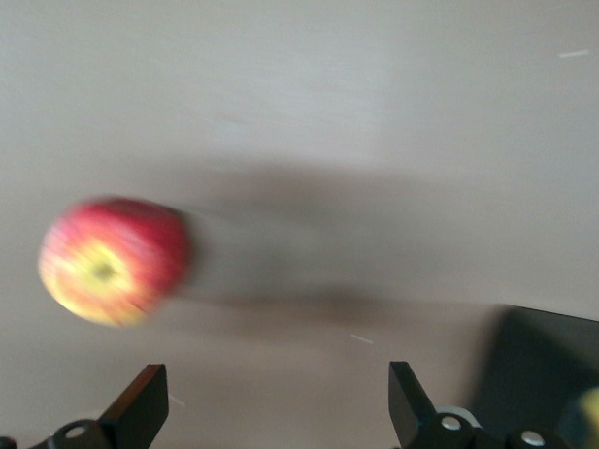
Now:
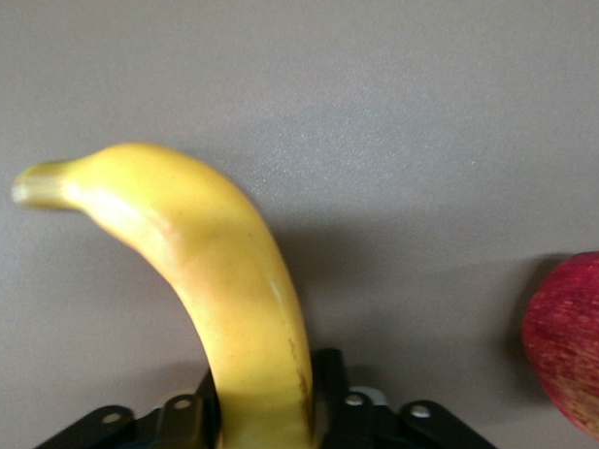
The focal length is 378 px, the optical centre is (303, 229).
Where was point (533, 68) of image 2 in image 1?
[132, 73]
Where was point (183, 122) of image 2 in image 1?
out of view
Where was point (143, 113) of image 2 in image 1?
out of view
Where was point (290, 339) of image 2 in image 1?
out of view
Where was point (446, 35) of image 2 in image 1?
[78, 34]
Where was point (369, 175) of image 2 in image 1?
[19, 110]
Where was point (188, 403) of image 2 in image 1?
on the gripper
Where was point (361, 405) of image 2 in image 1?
on the gripper
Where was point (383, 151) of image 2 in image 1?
[30, 98]
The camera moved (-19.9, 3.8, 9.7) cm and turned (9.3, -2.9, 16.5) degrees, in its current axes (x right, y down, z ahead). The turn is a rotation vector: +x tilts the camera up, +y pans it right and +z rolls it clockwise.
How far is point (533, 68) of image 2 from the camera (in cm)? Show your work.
Same point in image 1: (132, 73)
Lens distortion: small
Corrected for the turn = (132, 73) rotated by (-9.3, 2.9, -16.5) degrees = (135, 191)
Disparity in x = 135 - 533 = -398 px
Pixels from centre = 135 - 303 = -168 px
Depth = (focal length * move right - pixels from centre * move ahead) / disparity = (378 * (-19.9) - (-168) * 9.7) / (-398) = (-7522.2 - (-1629.6)) / (-398) = -5892.6 / (-398) = 14.8 cm
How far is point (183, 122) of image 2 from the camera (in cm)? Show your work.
Same point in image 1: out of view, so can't triangulate
Depth ≈ 14.7 cm
